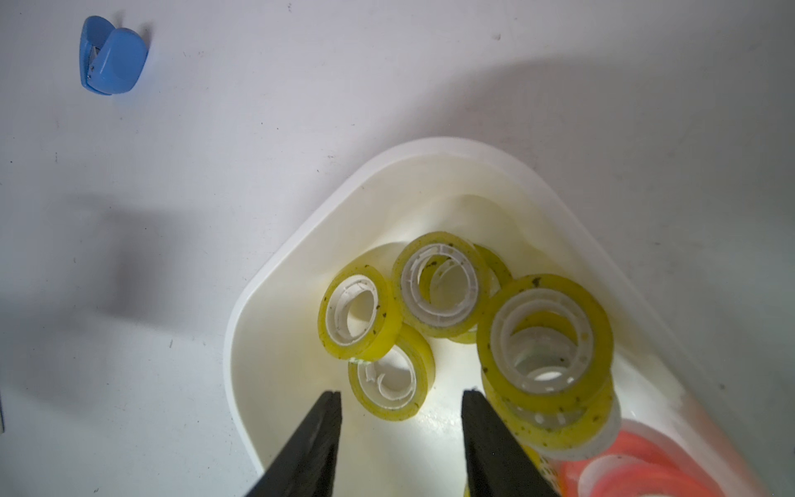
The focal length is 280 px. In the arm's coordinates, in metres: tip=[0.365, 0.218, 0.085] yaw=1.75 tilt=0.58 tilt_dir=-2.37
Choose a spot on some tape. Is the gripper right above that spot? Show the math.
Tape: pixel (357, 280)
Where the gripper would land: (442, 339)
Offset right in the picture ≈ -0.047 m
Offset up in the picture ≈ 0.031 m
Picture right, in the arm's axes = (cos(yaw), sin(yaw)) = (cos(1.75), sin(1.75)) = (-0.178, 0.984)
Picture up, in the arm's axes = (-sin(yaw), cos(yaw)) = (-0.984, -0.178)
Move = offset right · picture right + offset up · picture up = -0.047 · (-0.178, 0.984) + 0.031 · (-0.984, -0.178) = (-0.022, -0.052) m
Goal = tip + move = (0.365, 0.218) + (-0.022, -0.052) = (0.343, 0.166) m
Distance to move = √((-0.022)² + (-0.052)²) = 0.056 m
Lined up (within 0.02 m)? 0.056 ≥ 0.02, so no
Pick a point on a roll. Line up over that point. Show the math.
Roll: pixel (443, 323)
Where the gripper would land: (442, 339)
Offset right in the picture ≈ 0.007 m
Offset up in the picture ≈ 0.017 m
Picture right, in the arm's axes = (cos(yaw), sin(yaw)) = (cos(1.75), sin(1.75)) = (-0.178, 0.984)
Picture up, in the arm's axes = (-sin(yaw), cos(yaw)) = (-0.984, -0.178)
Move = offset right · picture right + offset up · picture up = 0.007 · (-0.178, 0.984) + 0.017 · (-0.984, -0.178) = (-0.018, 0.004) m
Goal = tip + move = (0.365, 0.218) + (-0.018, 0.004) = (0.347, 0.222) m
Distance to move = √((-0.018)² + 0.004²) = 0.018 m
Lined up before the move (within 0.02 m)? 0.018 < 0.02, so yes
